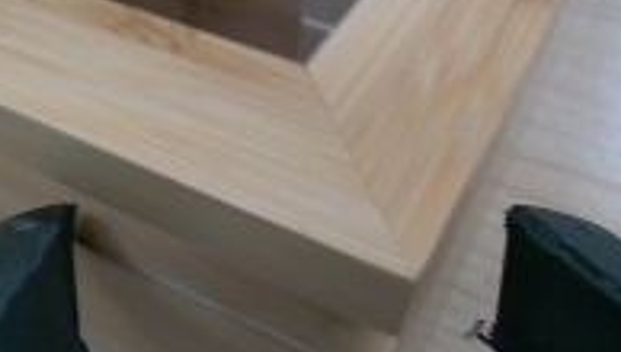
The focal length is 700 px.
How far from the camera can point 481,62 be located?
0.269 feet

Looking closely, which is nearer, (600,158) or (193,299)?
(193,299)

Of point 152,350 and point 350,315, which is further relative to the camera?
point 152,350

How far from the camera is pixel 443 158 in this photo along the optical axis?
7.2 centimetres

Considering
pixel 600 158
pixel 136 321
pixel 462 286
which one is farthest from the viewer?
pixel 600 158

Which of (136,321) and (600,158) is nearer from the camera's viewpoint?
(136,321)

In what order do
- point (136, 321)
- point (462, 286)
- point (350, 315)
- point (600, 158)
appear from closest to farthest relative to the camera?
point (350, 315), point (136, 321), point (462, 286), point (600, 158)

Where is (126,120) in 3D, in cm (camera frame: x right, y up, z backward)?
(-2.0, 0.6, -7.2)

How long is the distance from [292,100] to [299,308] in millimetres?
23

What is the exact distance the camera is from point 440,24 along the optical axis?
0.086 meters

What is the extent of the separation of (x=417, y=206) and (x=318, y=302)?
1.3 centimetres

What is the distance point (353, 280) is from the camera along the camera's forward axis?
0.212ft

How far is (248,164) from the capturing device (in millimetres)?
69

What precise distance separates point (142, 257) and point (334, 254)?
0.107ft

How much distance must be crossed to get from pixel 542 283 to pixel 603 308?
0.011 meters

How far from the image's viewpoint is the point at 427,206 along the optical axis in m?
0.067

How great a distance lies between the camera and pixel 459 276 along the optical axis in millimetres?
183

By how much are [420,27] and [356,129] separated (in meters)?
0.020

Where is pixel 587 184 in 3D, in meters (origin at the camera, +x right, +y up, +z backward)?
(0.077, -0.003, -0.204)

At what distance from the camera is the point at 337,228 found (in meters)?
0.065

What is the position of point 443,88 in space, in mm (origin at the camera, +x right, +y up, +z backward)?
(14, 10, -79)

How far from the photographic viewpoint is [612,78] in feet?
0.763
